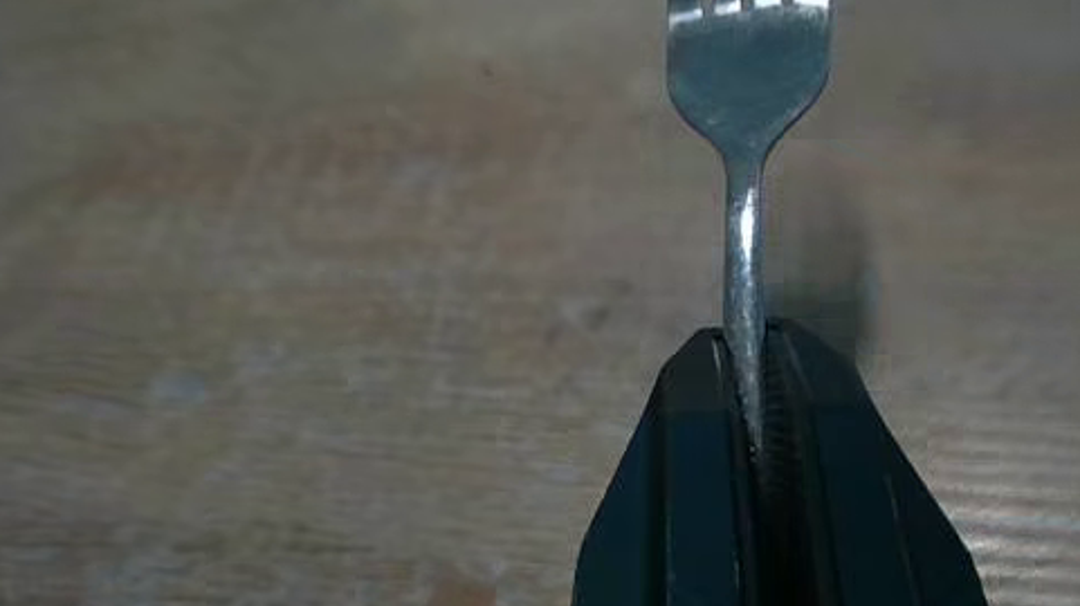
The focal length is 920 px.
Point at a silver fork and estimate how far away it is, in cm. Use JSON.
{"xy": [746, 50], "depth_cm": 12.1}
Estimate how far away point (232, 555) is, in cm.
17.6
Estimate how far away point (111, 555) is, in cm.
18.5
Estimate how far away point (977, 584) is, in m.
0.07
